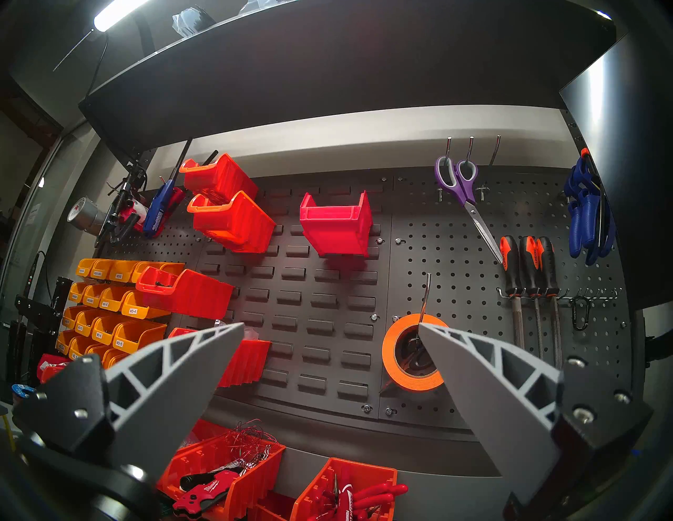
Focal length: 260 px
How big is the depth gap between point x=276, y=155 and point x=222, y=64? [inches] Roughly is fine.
about 12 inches
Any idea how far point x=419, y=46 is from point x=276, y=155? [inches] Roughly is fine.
about 21 inches
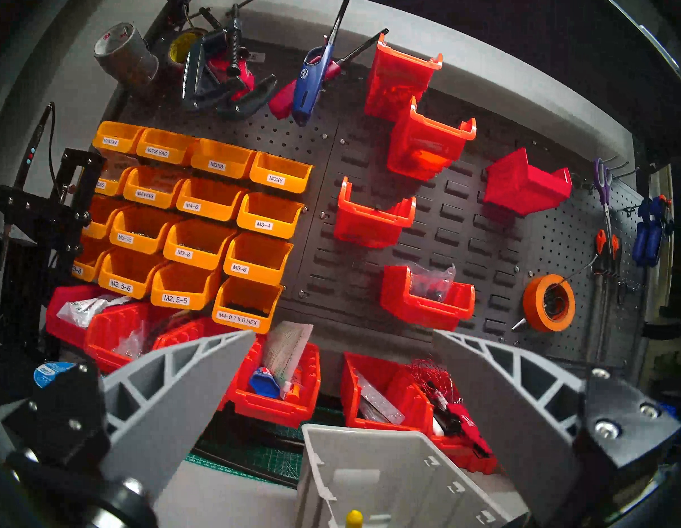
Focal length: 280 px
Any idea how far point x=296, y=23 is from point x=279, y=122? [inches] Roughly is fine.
about 16 inches
